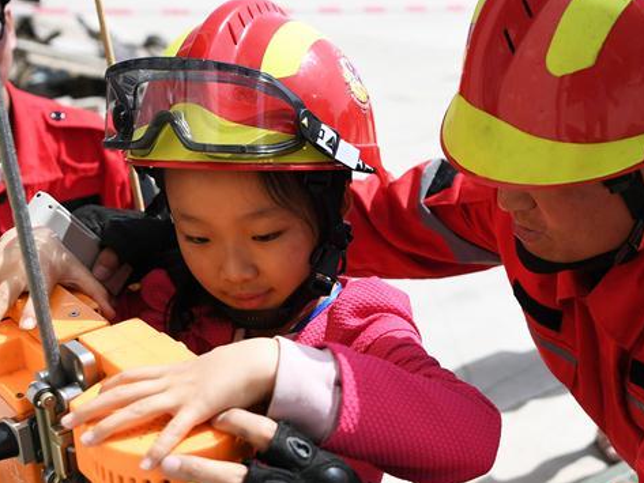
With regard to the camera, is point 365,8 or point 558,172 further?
point 365,8

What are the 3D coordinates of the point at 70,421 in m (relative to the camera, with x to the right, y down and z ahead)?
(-0.28, 0.20, 1.00)

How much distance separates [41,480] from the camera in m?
1.19

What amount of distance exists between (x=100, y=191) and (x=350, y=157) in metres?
1.18

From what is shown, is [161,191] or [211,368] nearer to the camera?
[211,368]

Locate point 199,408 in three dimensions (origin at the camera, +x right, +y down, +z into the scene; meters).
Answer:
(-0.13, 0.18, 0.98)

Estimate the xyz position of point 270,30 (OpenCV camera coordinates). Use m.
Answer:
(-0.09, -0.39, 1.72)

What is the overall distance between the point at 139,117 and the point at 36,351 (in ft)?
1.90

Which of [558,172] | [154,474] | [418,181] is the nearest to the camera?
[154,474]

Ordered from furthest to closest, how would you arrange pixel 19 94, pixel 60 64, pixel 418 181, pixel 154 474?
pixel 60 64, pixel 19 94, pixel 418 181, pixel 154 474

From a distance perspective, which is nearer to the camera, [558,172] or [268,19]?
[558,172]

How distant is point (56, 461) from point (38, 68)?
7664 millimetres

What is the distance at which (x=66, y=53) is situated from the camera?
8.18 metres

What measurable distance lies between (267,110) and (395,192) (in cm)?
69

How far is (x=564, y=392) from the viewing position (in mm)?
4448

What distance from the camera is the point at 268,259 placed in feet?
5.27

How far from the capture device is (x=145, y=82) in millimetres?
1641

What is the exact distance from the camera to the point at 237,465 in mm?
985

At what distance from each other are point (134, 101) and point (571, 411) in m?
3.22

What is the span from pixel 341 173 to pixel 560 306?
52 cm

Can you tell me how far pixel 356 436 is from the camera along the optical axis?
1159 millimetres

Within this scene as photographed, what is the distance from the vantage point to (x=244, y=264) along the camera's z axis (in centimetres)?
158

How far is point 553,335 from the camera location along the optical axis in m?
1.86
